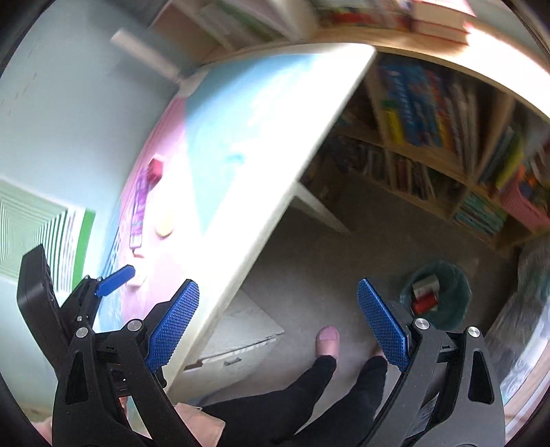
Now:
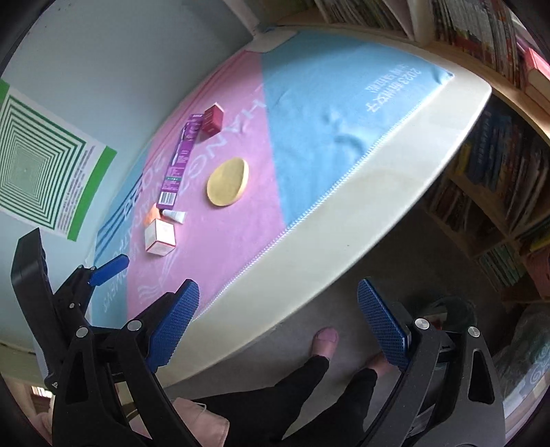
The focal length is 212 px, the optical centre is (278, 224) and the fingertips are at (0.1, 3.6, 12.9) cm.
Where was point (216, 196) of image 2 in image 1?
[161, 229]
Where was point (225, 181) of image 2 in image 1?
[165, 216]
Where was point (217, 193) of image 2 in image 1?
[162, 226]
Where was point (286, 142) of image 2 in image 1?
[199, 173]
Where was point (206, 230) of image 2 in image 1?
[160, 257]
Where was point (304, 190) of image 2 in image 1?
[210, 207]
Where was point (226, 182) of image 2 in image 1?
[165, 217]
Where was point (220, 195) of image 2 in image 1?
[163, 227]
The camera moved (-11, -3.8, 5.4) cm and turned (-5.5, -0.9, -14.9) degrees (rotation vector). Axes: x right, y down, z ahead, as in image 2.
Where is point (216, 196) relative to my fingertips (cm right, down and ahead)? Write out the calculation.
In image 1: (161, 229)
Lens distortion: too large to triangulate
Depth by eye ≈ 29.2 cm
Right of the camera ≈ -8.8 cm
Down from the camera ≈ -4.0 cm
From the fingertips = (right, down, depth) - fingertips = (-8.8, -4.0, 29.2) - (0.1, 3.6, 12.9) = (-8.9, -7.6, 16.3) cm
If I closed now, would that point be between the fingertips? no
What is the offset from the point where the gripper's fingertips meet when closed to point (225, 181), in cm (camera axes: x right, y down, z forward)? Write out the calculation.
In image 1: (165, 216)
Lens distortion: too large to triangulate
Depth by eye ≈ 29.0 cm
Right of the camera ≈ -7.5 cm
Down from the camera ≈ -6.1 cm
From the fingertips = (right, down, depth) - fingertips = (-7.5, -6.1, 29.0) - (0.1, 3.6, 12.9) = (-7.6, -9.7, 16.1) cm
If I closed now, would that point be between the fingertips? no
